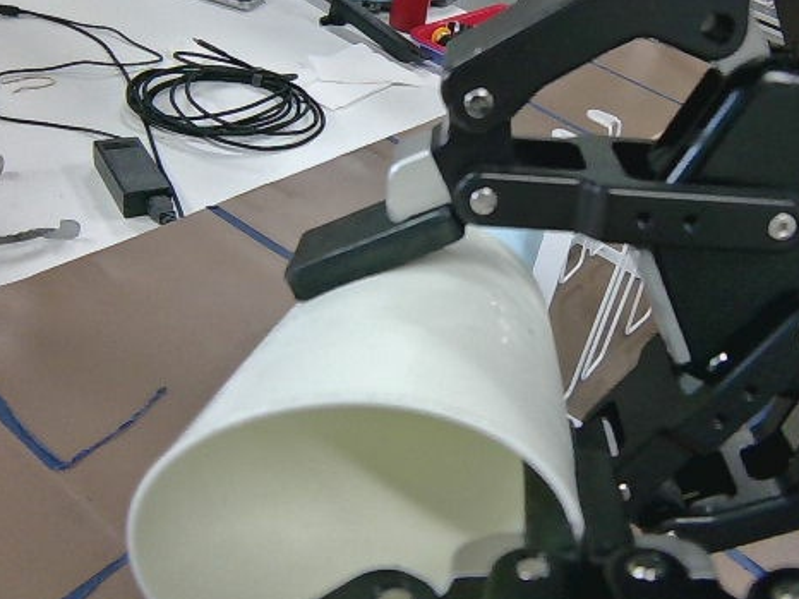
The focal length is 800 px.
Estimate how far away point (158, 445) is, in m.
0.487
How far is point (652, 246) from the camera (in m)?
0.158
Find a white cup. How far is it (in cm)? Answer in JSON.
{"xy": [367, 443], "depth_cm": 18.8}
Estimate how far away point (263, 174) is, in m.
0.901
